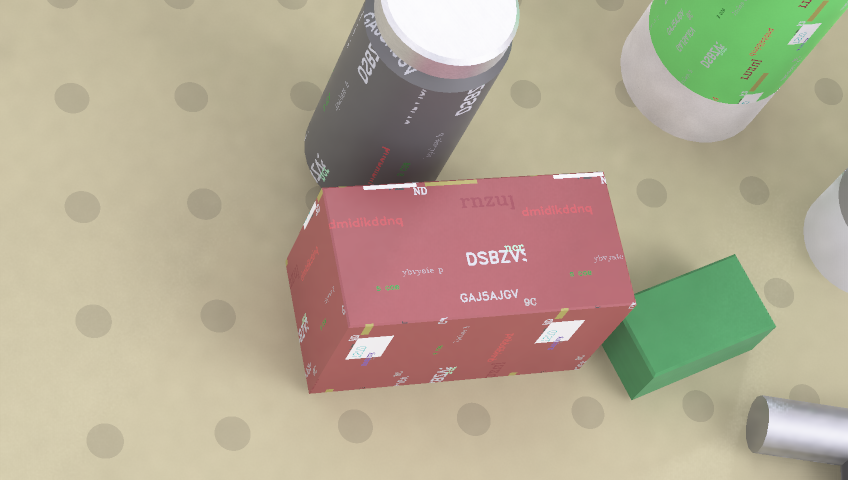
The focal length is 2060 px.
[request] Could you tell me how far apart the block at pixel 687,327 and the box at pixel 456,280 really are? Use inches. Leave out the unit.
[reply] 5.2
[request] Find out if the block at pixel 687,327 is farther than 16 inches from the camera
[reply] yes
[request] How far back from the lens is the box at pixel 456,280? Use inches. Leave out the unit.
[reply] 34.3
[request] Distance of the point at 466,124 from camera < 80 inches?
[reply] yes
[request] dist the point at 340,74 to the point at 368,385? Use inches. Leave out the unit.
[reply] 5.5
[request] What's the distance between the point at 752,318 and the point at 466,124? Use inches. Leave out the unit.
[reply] 6.7
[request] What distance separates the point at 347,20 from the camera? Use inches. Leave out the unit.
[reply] 39.6
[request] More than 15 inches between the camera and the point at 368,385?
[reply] yes
